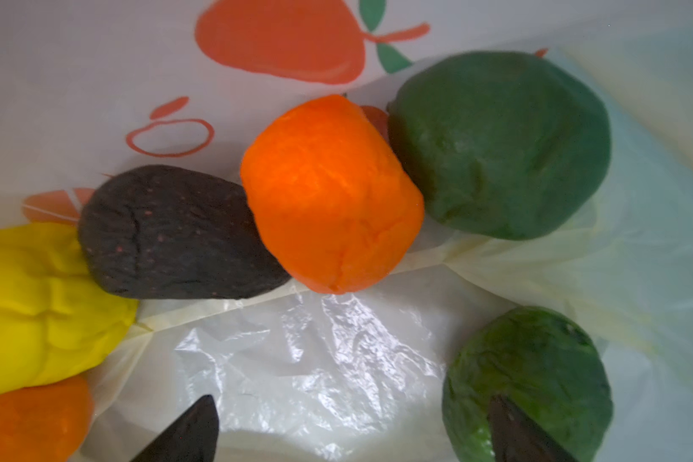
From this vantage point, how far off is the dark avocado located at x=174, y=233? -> ~11.3 centimetres
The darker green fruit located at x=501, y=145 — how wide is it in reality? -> ~7.0 centimetres
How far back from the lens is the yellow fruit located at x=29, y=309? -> ~10.9 centimetres
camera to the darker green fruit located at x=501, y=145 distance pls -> ~9.5 centimetres
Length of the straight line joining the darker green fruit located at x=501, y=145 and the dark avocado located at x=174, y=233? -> ~12.4 centimetres
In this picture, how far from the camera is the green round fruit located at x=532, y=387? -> ~11.4 centimetres
